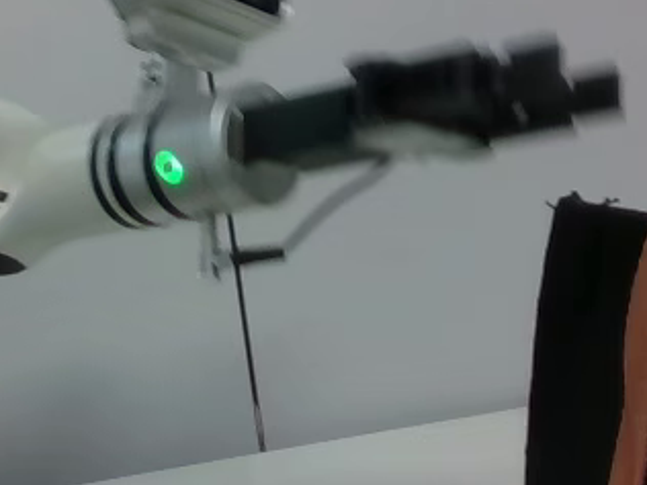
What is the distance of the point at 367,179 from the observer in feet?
2.815

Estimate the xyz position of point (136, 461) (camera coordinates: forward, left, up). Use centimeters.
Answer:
(85.1, 13.0, -15.2)

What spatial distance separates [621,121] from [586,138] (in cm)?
2.6

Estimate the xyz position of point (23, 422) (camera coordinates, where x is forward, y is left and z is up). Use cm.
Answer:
(83.3, 20.4, -12.3)

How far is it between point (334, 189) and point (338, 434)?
174 millimetres

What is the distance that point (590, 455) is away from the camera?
0.333 m

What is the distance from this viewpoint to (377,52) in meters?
0.848

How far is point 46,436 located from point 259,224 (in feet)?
0.678

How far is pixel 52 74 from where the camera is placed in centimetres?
81.1

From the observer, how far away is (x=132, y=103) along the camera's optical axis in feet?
2.698

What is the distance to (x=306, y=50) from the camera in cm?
84.0

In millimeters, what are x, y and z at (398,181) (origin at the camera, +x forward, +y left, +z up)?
(863, -51, 42)

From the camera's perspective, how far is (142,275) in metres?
0.839

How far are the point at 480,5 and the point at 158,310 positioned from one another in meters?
0.302

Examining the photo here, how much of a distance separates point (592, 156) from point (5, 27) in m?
0.411

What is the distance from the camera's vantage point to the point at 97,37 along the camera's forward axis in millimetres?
814

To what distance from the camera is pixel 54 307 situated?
83.0 centimetres

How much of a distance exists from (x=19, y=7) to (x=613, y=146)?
0.417 m
